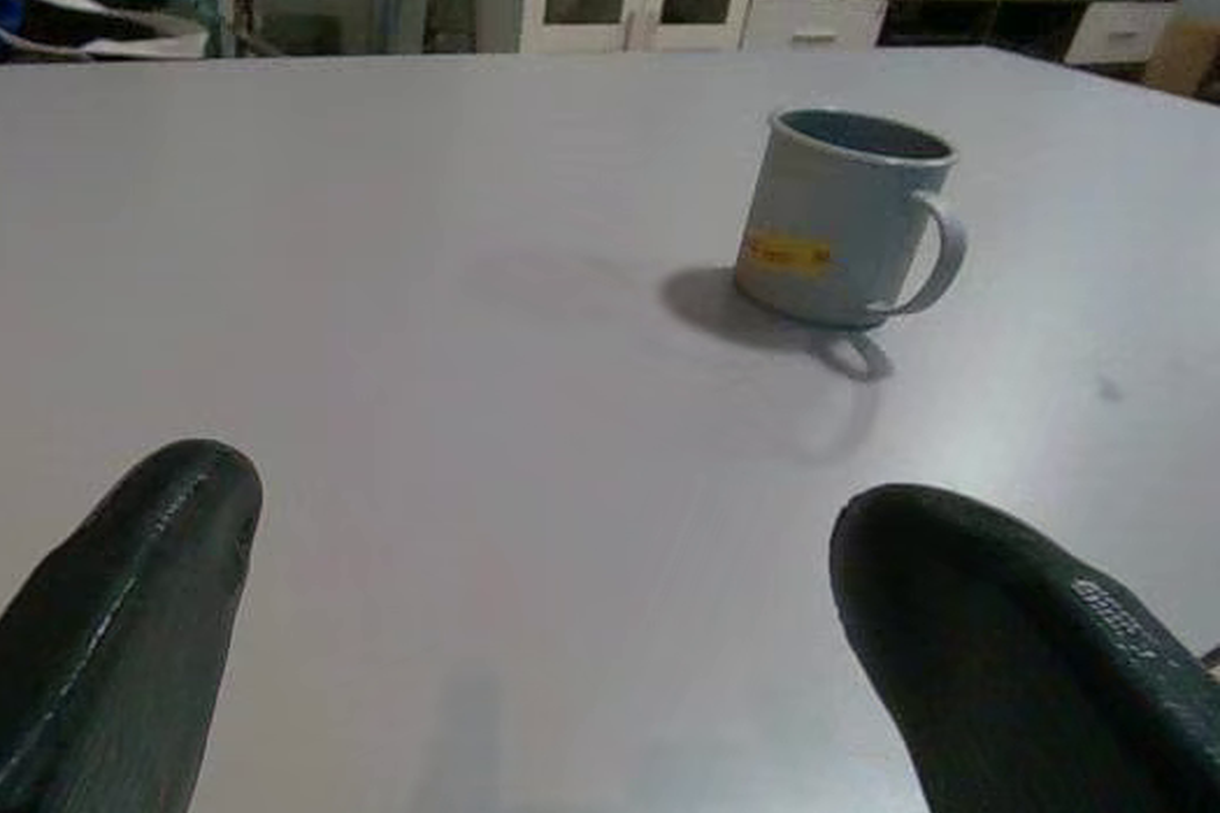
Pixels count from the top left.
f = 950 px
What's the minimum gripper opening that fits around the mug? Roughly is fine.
94 mm
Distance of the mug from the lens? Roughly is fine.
404 mm
